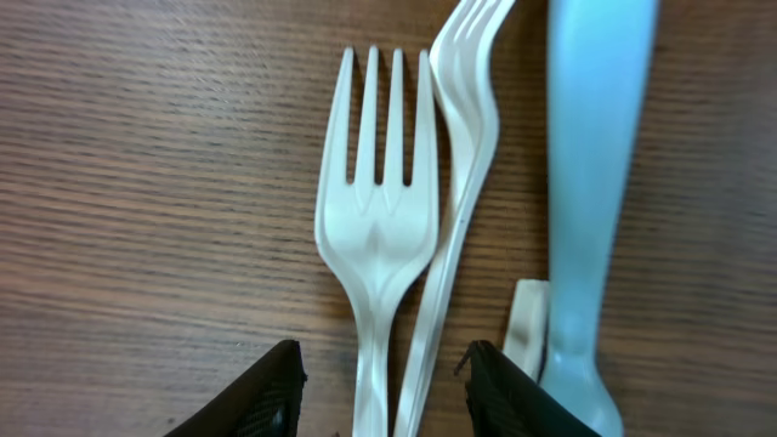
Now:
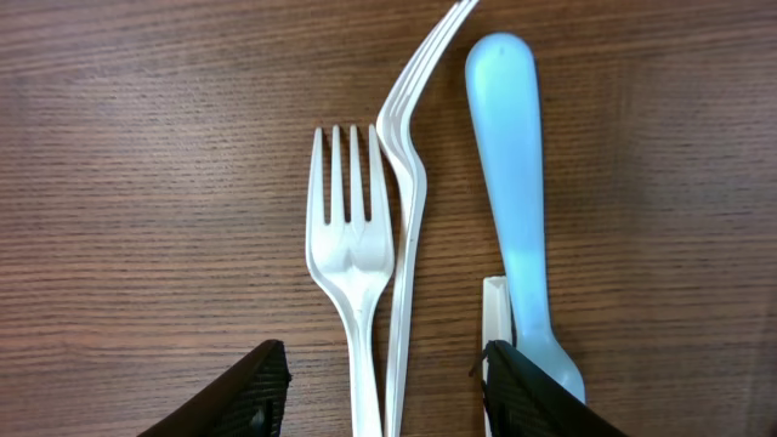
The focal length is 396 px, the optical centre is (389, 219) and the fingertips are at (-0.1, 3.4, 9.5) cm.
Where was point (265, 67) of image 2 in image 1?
out of view
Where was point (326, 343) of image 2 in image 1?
[302, 329]
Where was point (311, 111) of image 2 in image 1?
[342, 17]
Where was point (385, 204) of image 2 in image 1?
[433, 165]
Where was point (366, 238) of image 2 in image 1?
[401, 209]
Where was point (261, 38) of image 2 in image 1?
out of view
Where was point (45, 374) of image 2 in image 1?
out of view
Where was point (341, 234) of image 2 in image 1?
[368, 199]
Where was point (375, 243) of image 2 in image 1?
[414, 217]
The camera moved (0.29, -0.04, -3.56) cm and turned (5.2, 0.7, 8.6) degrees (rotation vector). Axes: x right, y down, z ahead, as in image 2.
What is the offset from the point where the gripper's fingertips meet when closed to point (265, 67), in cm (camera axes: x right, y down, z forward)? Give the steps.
In image 1: out of view, so can't triangulate
Depth by eye ≈ 13.0 cm
Right of the camera = (x − centre x) × depth ÷ focal length = (265 − 389) × 13.0 ÷ 396 = -4.1 cm
Down from the camera = (y − centre y) × depth ÷ focal length = (67 − 219) × 13.0 ÷ 396 = -5.0 cm
Offset = (right, down, depth) − fingertips = (-4.1, -5.0, 13.0) − (-0.1, 3.4, 9.5) = (-4.0, -8.4, 3.5) cm
Between the fingers? no
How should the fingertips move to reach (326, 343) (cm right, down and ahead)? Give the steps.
In image 1: (302, 329)
Lens distortion: small
Corrected for the turn = (302, 329) rotated by (-5.2, -0.7, -8.6) degrees = (315, 382)
Shift in y = 382 − 343 = 39 px
Pixels from centre = 382 − 219 = 163 px
Depth = (focal length × move down − pixels from centre × move ahead) ÷ shift = (396 × (-0.04) − 163 × (-3.56)) ÷ 39 = (-15.84 − (-580.28)) ÷ 39 = 564.44 ÷ 39 = 14.5 cm
Right of the camera = (x − centre x) × depth ÷ focal length = (326 − 389) × 14.5 ÷ 396 = -2.3 cm
Down from the camera = (y − centre y) × depth ÷ focal length = (343 − 219) × 14.5 ÷ 396 = 4.5 cm
Offset = (right, down, depth) − fingertips = (-2.3, 4.5, 14.5) − (-0.1, 3.4, 9.5) = (-2.2, 1.1, 5.0) cm
Between the fingers? no
